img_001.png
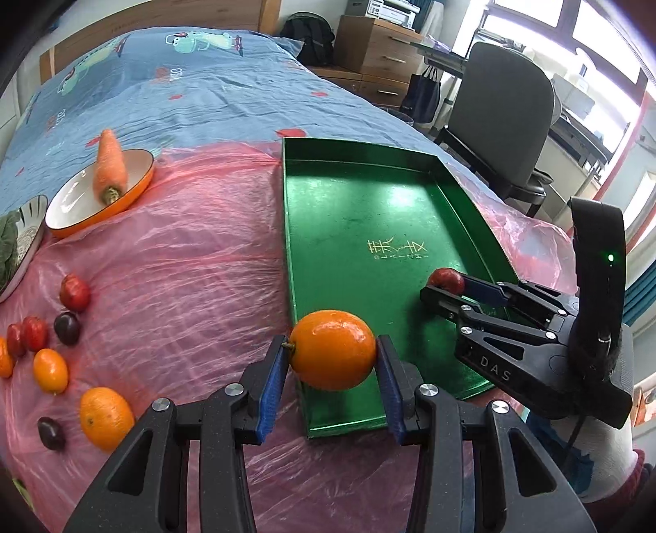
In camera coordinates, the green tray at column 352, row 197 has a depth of 10.4 inches.
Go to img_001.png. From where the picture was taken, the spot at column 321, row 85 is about 22.7 inches away.
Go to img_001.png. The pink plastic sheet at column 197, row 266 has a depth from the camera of 6.9 inches.
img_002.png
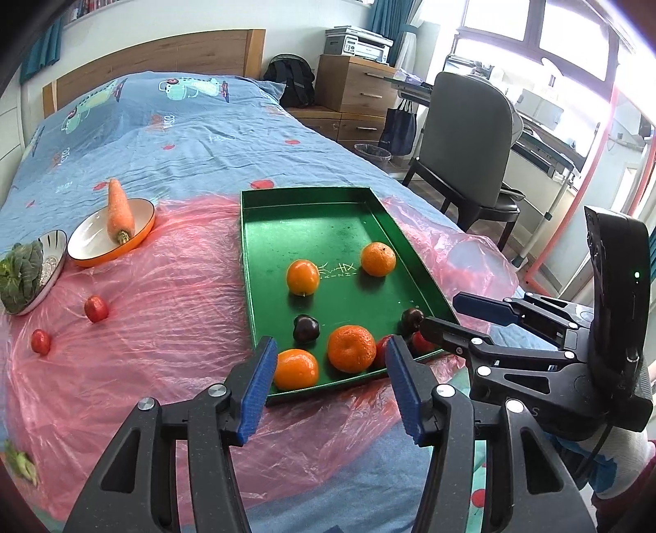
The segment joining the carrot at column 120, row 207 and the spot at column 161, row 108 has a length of 33.0 inches.
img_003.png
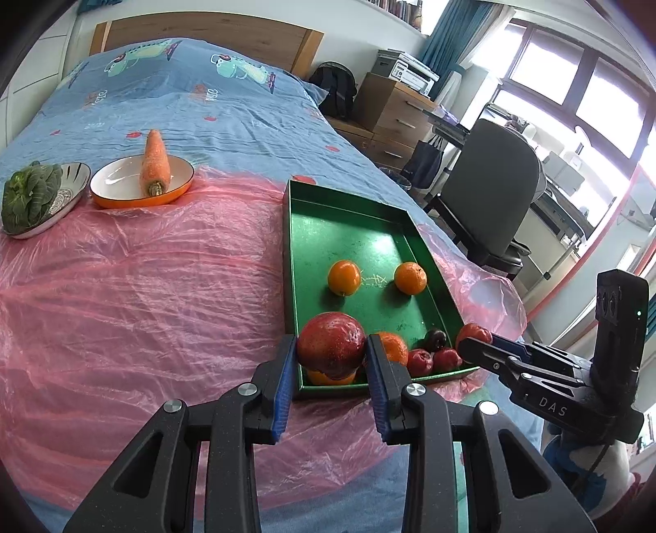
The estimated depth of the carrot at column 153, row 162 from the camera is 10.3 inches.
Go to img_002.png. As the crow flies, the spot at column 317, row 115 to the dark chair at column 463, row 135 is 39.7 inches.
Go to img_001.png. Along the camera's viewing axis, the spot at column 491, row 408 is 2.5 inches out.
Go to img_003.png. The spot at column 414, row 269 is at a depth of 12.2 inches.
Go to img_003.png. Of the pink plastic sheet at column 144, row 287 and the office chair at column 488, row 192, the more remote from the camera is the office chair.
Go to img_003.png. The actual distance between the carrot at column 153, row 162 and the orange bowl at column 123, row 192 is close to 2.7 inches.
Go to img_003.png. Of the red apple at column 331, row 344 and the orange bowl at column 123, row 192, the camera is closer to the red apple.
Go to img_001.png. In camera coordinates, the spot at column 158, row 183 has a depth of 8.6 inches.
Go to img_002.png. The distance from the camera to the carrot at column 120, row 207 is 11.0 inches.
